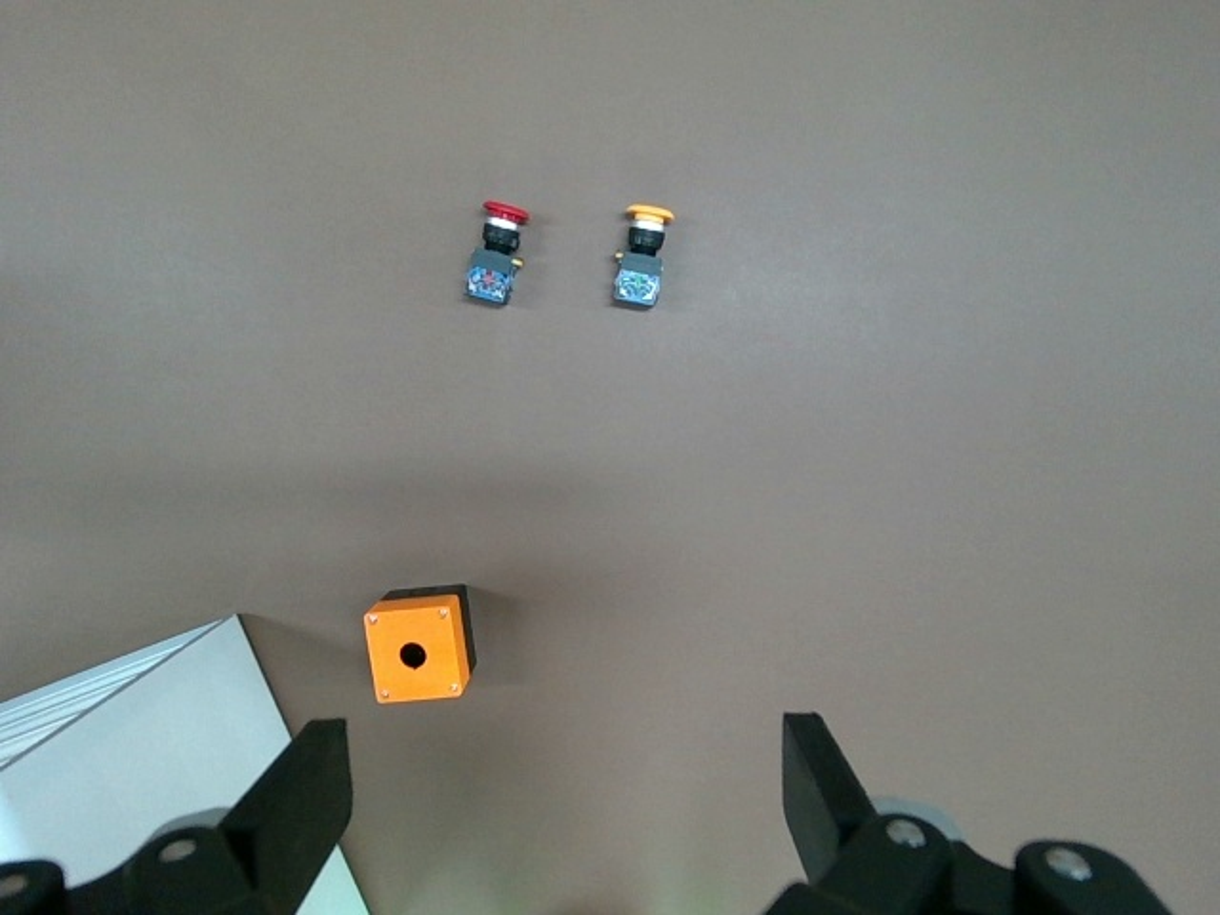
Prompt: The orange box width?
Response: Around 0.082 m.

